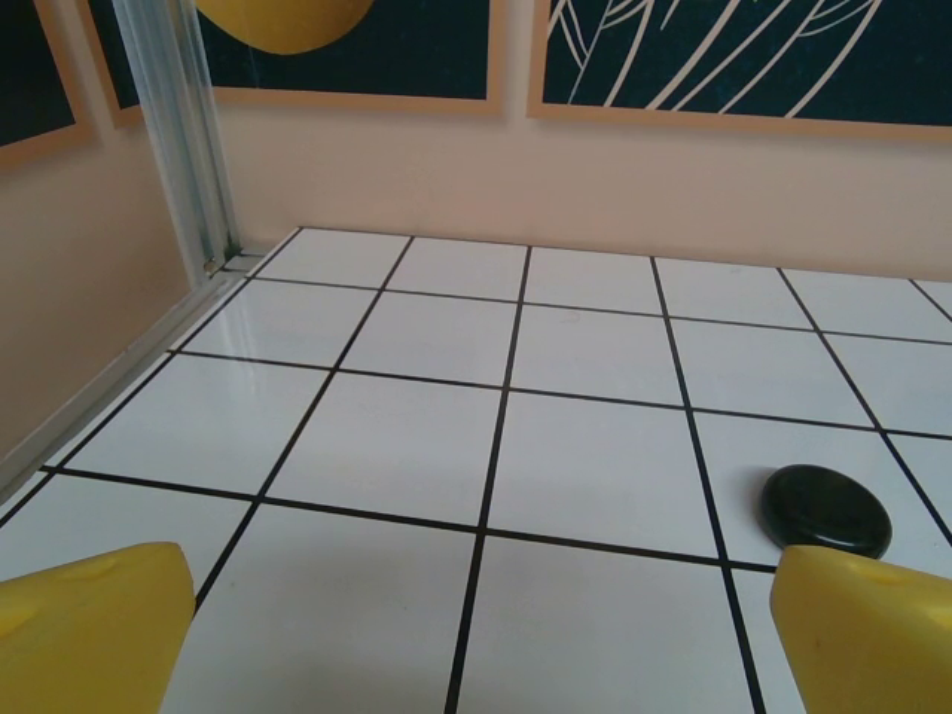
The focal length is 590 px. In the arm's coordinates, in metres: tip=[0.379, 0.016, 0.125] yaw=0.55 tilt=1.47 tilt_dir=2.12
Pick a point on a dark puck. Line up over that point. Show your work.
Dark puck: at (829, 510)
Spot straight below the gripper: below the picture
Offset right in the picture: about 0.148 m
Offset up in the picture: about 0.111 m
Picture right, in the arm's axes = (cos(yaw), sin(yaw)) = (cos(0.55), sin(0.55)) = (0.853, 0.523)
Picture up, in the arm's axes = (-sin(yaw), cos(yaw)) = (-0.523, 0.853)
Move = offset right * picture right + offset up * picture up = 0.148 * (0.853, 0.523) + 0.111 * (-0.523, 0.853) = (0.068, 0.172) m
New position = tip + move = (0.379, 0.016) + (0.068, 0.172) = (0.447, 0.188) m
Length of the move = sqrt(0.068^2 + 0.172^2) = 0.185 m
Lined up already (within 0.02 m)? 0.185 >= 0.02, so no
